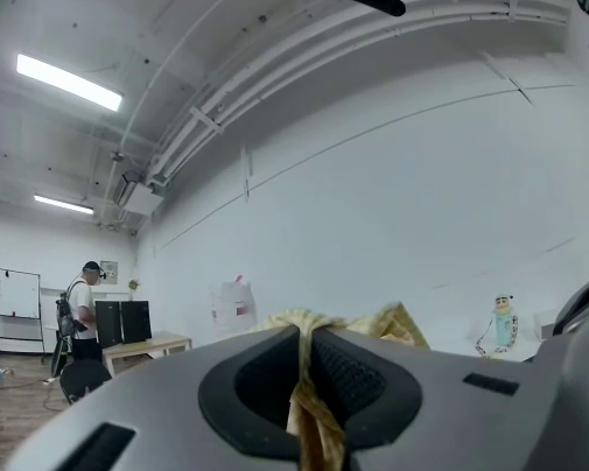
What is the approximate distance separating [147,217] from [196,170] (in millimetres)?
2243

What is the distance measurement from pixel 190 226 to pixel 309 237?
5.673 feet

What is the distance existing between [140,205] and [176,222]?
92.5 centimetres

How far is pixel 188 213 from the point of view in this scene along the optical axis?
7.334ft

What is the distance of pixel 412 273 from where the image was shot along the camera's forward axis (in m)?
0.825

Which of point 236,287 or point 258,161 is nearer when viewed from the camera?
point 236,287

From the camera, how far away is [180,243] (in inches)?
87.72

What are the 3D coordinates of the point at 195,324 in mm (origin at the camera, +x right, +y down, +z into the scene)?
(-1148, 1014, 1757)

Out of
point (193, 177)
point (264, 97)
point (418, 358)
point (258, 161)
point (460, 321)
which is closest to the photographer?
point (418, 358)

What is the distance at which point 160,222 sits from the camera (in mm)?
2877

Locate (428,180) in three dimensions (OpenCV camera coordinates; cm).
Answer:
(77.6, -33.1, 85.2)

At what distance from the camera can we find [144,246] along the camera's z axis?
10.716 ft

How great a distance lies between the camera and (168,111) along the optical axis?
6.109ft

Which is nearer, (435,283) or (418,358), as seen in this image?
(418,358)

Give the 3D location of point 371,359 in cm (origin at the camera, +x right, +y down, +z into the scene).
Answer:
(3.6, 6.0, 6.9)

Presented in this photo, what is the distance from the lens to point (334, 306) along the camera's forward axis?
1.019m

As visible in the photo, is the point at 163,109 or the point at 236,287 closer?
the point at 236,287

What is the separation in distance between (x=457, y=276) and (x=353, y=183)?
2.698 feet

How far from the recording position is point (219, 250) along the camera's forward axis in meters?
1.695

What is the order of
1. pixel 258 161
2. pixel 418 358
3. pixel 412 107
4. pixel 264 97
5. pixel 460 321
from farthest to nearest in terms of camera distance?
pixel 258 161, pixel 264 97, pixel 412 107, pixel 460 321, pixel 418 358

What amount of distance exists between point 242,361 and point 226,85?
5.668ft

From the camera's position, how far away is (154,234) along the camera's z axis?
295.1cm

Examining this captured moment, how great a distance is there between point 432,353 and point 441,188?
3.642 ft
